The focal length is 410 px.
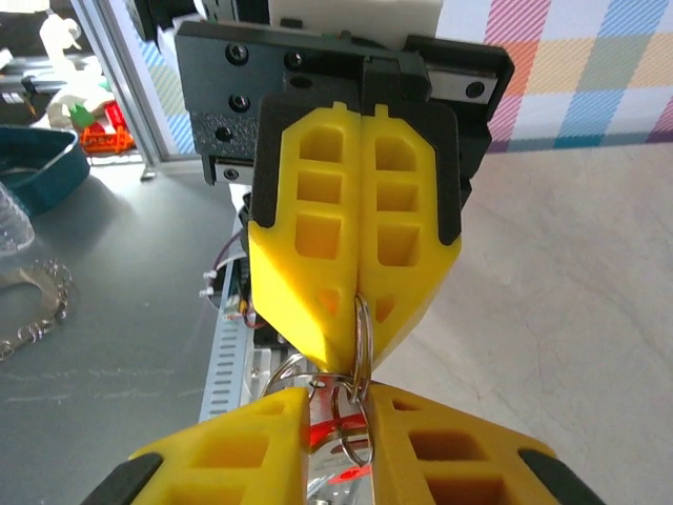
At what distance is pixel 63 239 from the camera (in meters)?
0.614

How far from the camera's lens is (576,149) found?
707mm

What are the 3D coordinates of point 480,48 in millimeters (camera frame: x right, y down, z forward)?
(48, -66, 132)

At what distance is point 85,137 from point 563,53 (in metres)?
0.850

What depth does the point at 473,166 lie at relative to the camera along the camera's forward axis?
0.495 feet

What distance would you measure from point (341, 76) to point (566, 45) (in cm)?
68.9

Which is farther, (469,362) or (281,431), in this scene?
(469,362)

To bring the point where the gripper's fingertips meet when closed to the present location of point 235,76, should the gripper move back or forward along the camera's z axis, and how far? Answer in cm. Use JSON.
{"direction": "forward", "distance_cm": 2.7}

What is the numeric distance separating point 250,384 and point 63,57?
100.0 cm

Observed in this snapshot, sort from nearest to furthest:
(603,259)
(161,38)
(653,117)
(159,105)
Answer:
(161,38)
(603,259)
(159,105)
(653,117)

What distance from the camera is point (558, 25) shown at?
0.616 meters

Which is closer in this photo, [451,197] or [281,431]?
[281,431]

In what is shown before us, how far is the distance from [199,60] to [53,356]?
1.622 feet

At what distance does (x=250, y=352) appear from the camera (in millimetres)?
468

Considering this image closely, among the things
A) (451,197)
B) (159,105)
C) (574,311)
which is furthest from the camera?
(159,105)

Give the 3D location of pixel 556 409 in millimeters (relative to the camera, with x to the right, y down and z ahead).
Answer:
(225, 156, 409)

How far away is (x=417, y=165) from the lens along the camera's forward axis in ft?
0.337

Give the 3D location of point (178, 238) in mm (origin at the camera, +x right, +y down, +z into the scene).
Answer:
(-224, -23, 603)

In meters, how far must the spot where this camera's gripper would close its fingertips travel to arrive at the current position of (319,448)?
0.014

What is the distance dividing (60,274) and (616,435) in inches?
26.84

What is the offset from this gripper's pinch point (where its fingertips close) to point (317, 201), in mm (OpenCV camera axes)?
(-5, -48, 10)

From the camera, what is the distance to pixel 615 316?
47.9cm

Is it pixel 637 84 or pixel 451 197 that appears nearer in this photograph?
pixel 451 197

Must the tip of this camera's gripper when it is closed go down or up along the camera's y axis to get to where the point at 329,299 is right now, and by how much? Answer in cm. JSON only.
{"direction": "up", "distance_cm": 2.5}

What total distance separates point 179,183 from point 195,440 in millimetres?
686

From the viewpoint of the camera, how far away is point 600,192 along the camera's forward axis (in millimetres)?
628

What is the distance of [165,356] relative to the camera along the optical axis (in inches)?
18.55
